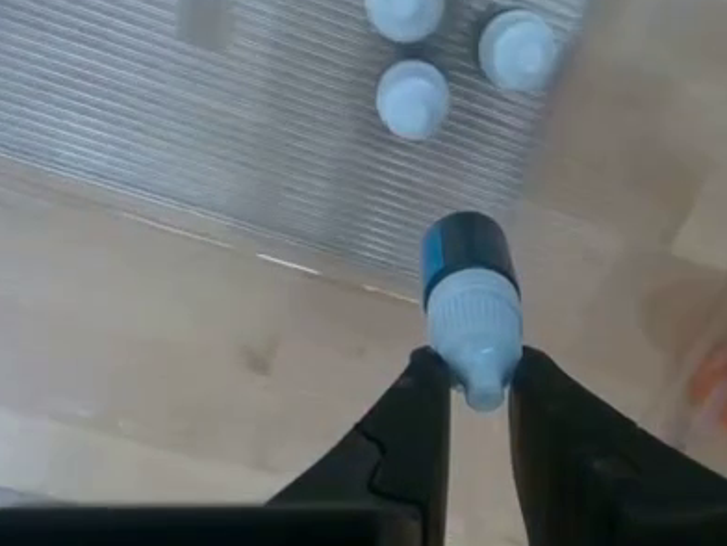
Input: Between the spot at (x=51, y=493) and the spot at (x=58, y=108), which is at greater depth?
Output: The spot at (x=51, y=493).
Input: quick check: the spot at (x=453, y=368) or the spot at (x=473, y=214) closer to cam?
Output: The spot at (x=453, y=368).
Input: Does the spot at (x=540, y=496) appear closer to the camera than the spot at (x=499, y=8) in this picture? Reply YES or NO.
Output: YES.
